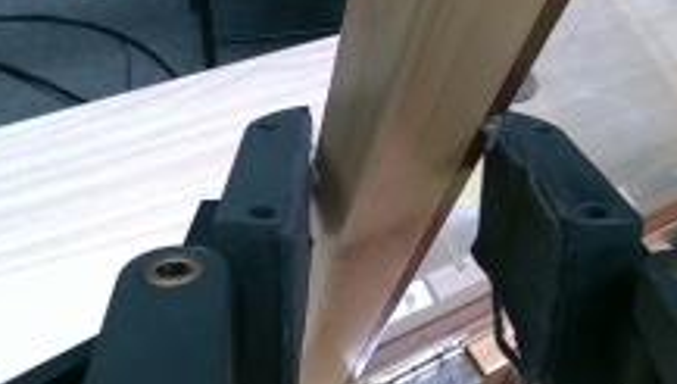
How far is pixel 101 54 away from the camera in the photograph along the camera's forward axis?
4.708 ft

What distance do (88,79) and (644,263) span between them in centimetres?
144.2

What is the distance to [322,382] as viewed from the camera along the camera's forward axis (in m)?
0.193

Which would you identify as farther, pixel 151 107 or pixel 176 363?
pixel 151 107

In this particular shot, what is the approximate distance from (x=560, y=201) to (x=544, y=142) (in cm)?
1.6

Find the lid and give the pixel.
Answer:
[463, 26]

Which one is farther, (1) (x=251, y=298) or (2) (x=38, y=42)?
(2) (x=38, y=42)

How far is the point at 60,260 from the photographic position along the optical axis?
1.085 feet

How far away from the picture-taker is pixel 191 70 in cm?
142.0

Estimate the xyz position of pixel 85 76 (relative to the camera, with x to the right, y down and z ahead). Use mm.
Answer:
(-523, -240, 1388)

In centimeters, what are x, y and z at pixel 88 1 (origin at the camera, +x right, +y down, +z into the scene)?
(-58.6, -44.7, 156.0)

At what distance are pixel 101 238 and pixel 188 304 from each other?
294 millimetres

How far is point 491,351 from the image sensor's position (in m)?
0.228

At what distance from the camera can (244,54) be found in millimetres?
1456

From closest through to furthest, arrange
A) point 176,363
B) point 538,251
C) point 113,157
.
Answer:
point 176,363
point 538,251
point 113,157

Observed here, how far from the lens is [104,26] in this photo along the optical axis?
149.7cm

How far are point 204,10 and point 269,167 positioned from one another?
1.099 metres

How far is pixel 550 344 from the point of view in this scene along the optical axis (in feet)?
0.266
